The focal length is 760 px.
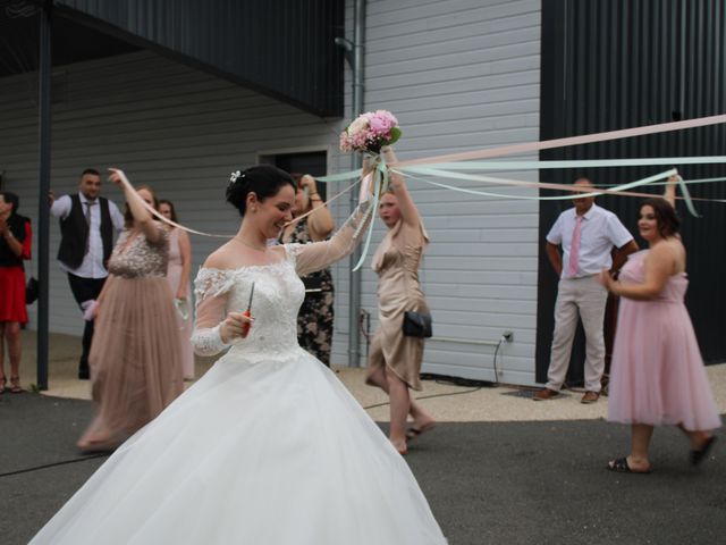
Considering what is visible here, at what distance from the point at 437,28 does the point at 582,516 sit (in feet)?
20.8

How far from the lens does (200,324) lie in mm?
2916

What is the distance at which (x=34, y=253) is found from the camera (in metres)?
13.5

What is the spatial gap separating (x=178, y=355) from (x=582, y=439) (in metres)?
3.15

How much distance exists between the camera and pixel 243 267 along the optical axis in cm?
300

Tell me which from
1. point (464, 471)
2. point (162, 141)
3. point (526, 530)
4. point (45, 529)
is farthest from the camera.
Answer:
point (162, 141)

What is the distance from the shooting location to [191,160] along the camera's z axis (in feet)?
36.0

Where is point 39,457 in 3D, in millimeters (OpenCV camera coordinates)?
(-2262, 1287, 5281)

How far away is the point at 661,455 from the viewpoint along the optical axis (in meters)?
5.27

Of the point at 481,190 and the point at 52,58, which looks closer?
the point at 481,190

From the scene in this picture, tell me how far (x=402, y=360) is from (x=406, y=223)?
3.14ft

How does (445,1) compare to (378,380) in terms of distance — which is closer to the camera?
(378,380)

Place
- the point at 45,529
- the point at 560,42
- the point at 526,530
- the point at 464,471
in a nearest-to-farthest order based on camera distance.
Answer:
1. the point at 45,529
2. the point at 526,530
3. the point at 464,471
4. the point at 560,42

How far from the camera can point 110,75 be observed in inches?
468

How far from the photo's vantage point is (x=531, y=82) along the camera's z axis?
8.12 meters

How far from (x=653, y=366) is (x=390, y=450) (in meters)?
2.51

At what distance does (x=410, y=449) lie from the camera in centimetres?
549

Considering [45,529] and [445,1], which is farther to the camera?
[445,1]

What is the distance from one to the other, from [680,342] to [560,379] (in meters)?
2.82

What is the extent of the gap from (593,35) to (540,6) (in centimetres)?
70

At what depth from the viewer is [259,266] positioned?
304 cm

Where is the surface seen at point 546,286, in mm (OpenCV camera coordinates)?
(1949, 151, 8047)

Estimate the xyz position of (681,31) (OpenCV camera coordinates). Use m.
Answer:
(4.05, -3.07, 9.62)
